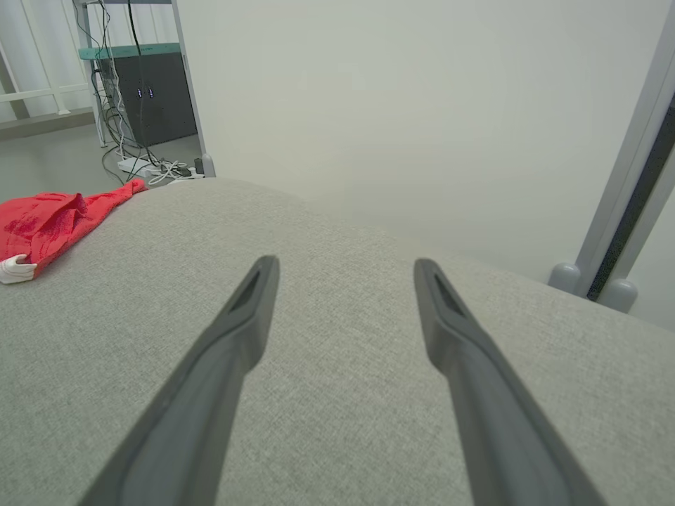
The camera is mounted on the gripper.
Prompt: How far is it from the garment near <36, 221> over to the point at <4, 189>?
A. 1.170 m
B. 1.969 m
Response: B

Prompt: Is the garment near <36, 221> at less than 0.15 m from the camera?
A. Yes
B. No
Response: B

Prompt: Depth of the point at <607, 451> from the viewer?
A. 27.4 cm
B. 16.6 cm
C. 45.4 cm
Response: B

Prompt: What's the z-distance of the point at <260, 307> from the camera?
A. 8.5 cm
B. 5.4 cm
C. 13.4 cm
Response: A

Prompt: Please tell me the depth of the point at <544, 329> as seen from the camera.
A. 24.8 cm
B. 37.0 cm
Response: A

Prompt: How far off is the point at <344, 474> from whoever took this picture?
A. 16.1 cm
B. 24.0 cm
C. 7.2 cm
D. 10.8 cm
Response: A

